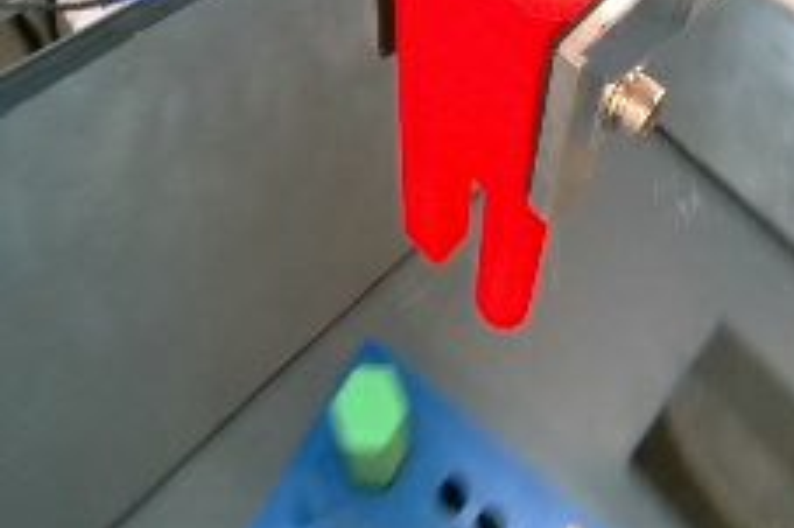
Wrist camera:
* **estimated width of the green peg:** 4.2 cm
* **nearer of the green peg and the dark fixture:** the green peg
